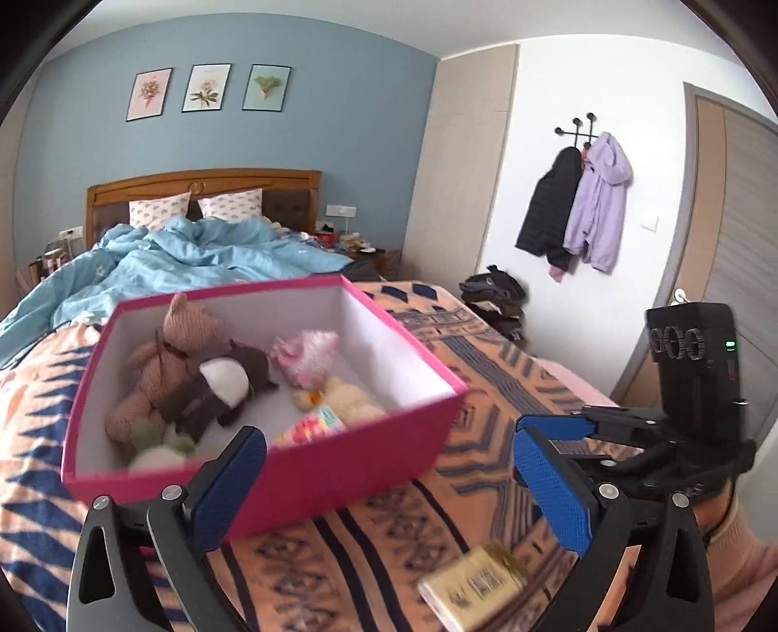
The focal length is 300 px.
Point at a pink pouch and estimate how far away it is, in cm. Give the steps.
Location: (304, 359)
Edge pixels: (293, 385), (308, 330)
Span in pixels = √((308 − 293)² + (385 − 330)²) = 57 px
Physical span ≈ 6.4 cm
Distance from the camera = focal length × physical span / span in pixels = 300 × 6.4 / 57 = 33.7 cm
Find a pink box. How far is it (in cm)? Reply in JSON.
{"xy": [304, 481], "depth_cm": 17.2}
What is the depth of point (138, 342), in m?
0.26
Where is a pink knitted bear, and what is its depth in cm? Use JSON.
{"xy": [163, 360], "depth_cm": 23.4}
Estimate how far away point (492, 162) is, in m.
1.63
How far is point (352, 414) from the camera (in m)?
0.27
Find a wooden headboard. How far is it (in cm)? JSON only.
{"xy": [290, 191], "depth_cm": 181.2}
